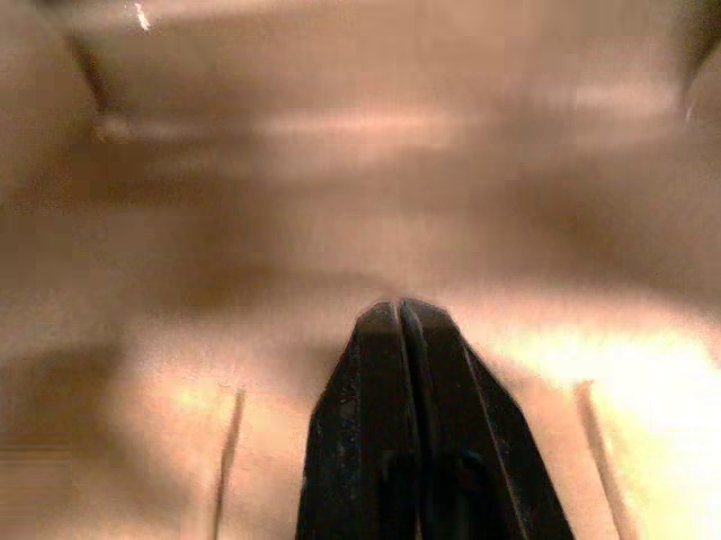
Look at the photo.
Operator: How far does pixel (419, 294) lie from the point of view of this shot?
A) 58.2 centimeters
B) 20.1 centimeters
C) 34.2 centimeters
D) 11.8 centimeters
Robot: D
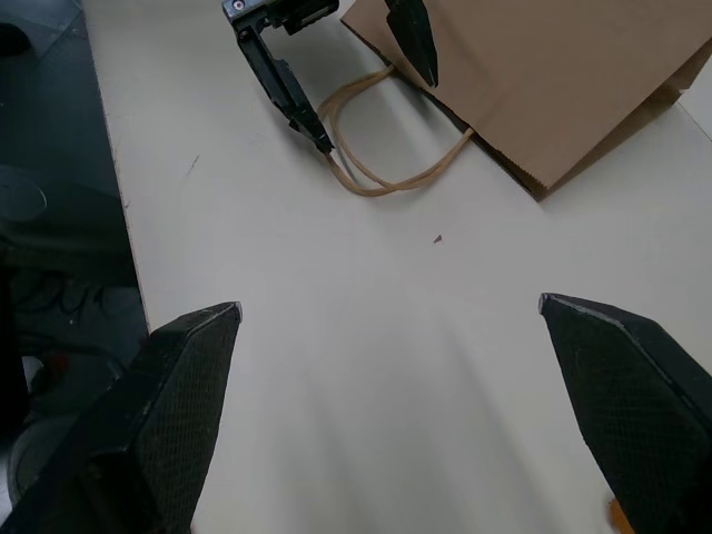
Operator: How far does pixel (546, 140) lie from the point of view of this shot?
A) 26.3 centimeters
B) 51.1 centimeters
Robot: A
